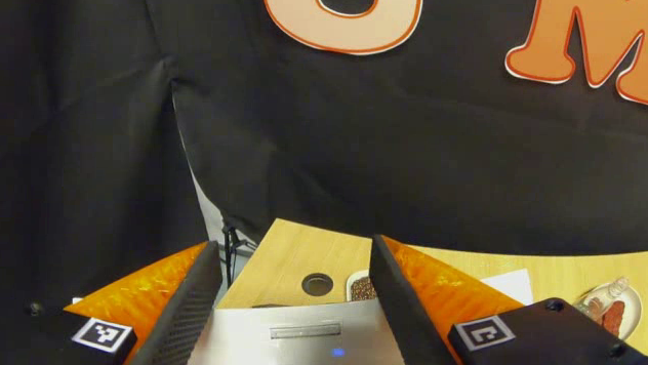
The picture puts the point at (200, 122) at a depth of 0.80 meters.
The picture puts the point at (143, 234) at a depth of 0.77 meters.
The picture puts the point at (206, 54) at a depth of 0.65 meters.
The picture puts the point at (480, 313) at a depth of 0.09 meters.
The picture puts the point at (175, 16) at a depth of 0.58 meters.
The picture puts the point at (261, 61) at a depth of 0.63 meters.
